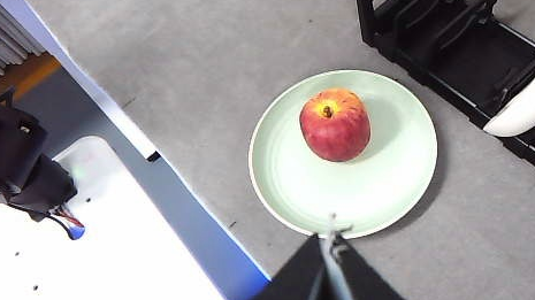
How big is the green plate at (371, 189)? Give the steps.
True size ≈ 20.0 cm
Edges: (250, 154), (436, 154)
Size in pixels = 436 − 250 = 186 px
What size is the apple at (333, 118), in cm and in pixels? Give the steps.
True size ≈ 7.4 cm
Edges: (324, 91), (347, 160)
Size in pixels = √((347 − 324)² + (160 − 91)²) = 73 px
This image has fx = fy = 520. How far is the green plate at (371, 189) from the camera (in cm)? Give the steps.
Depth = focal length × true size ÷ size in pixels = 520 × 20.0 ÷ 186 = 55.9 cm
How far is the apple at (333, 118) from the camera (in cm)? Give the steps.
Depth = focal length × true size ÷ size in pixels = 520 × 7.4 ÷ 73 = 52.7 cm
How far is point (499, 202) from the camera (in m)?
0.519
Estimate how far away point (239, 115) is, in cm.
61.6
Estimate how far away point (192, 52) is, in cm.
67.2
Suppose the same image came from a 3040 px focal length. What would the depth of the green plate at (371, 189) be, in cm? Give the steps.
Depth = focal length × true size ÷ size in pixels = 3040 × 20.0 ÷ 186 = 326.9 cm
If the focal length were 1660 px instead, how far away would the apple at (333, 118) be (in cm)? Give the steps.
Depth = focal length × true size ÷ size in pixels = 1660 × 7.4 ÷ 73 = 168.3 cm
